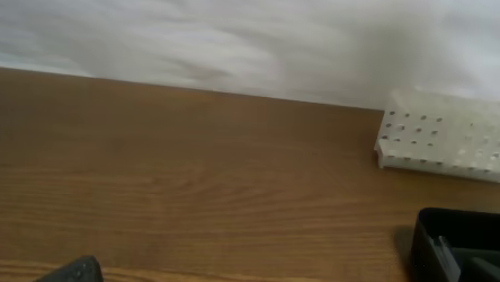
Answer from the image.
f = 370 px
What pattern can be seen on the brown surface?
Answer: It has streaky wood grain running across it.
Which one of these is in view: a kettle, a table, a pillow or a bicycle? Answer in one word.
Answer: Table
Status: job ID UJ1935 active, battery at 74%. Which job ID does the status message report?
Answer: UJ1935
right of the claw: the rack at column 454, row 137? Answer yes or no.
Answer: Yes.
By how much should the gripper move forward to bring its tips level with the rack at column 454, row 137? I need it in centimeters. Write numbers in words.
Answer: Thirty-six centimetres.
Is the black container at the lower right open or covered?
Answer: Open at the top
